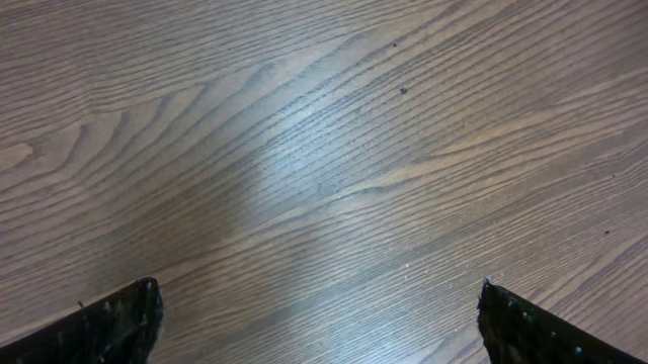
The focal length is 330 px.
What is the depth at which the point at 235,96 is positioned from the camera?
10.30 inches

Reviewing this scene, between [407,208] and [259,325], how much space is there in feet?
0.524

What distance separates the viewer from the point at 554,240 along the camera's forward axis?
1.056ft

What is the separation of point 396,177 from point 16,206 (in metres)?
0.291

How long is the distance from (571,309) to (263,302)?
306mm

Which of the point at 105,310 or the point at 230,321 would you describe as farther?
the point at 230,321

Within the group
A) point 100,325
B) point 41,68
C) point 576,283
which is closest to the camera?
point 100,325

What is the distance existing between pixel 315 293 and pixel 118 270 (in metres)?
0.155

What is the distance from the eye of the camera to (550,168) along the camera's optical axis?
319mm

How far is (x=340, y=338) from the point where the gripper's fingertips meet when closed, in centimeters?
21.4

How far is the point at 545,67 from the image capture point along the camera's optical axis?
0.314 metres

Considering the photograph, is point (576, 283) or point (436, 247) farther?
point (576, 283)

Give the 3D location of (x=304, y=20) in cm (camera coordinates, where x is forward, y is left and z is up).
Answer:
(27.0, 1.8, 13.4)

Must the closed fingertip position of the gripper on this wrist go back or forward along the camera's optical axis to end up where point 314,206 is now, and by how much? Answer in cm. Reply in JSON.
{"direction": "forward", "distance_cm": 18.1}

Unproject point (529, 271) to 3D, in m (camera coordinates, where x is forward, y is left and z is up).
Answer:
(0.318, -0.198, -0.086)

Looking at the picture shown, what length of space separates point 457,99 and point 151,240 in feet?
0.935

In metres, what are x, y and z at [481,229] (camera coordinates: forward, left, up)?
(0.306, -0.146, -0.043)

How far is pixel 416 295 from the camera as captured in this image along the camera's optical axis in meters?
0.296

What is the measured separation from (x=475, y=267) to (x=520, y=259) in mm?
50

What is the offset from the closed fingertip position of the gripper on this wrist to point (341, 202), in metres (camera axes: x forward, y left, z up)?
(0.185, -0.014, 0.017)

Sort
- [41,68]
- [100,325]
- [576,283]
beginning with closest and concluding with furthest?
1. [100,325]
2. [41,68]
3. [576,283]

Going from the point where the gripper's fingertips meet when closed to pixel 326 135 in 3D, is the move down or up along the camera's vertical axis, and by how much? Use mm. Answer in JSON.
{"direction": "up", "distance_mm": 73}

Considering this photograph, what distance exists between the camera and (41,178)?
23.8cm

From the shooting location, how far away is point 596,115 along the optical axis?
32.7cm

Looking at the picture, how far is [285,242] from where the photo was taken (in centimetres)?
27.2

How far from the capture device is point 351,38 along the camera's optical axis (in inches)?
10.96

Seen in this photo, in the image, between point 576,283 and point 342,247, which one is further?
point 576,283
